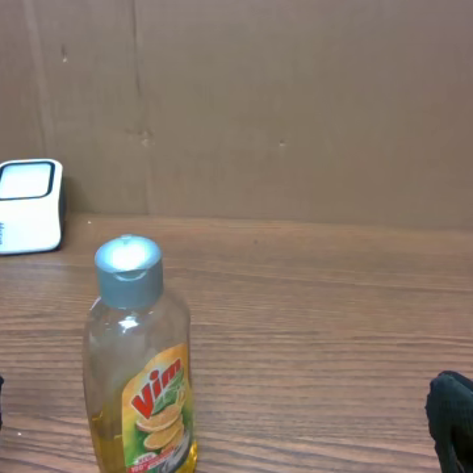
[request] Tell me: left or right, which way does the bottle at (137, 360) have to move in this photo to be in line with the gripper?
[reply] Right.
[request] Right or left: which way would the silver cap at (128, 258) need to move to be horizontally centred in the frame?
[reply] Right.
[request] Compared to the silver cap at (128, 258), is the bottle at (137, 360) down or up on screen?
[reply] Down.
